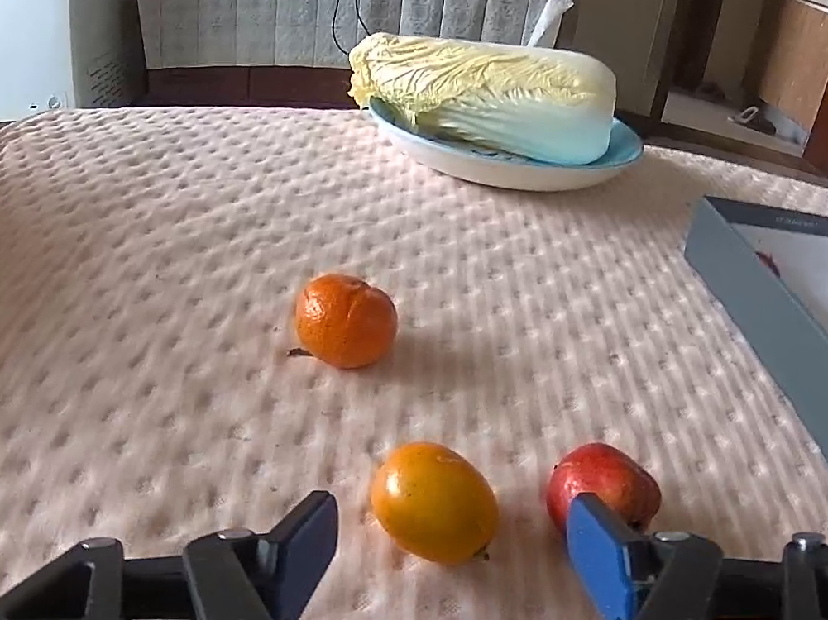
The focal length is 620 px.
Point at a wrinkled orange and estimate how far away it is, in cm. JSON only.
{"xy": [346, 321], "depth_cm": 22.8}
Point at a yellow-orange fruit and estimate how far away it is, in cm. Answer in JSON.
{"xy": [433, 503], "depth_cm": 17.0}
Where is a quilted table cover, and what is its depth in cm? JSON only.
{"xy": [83, 307], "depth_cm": 25.0}
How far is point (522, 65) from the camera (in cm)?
39.1
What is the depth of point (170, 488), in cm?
18.6
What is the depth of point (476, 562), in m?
0.18
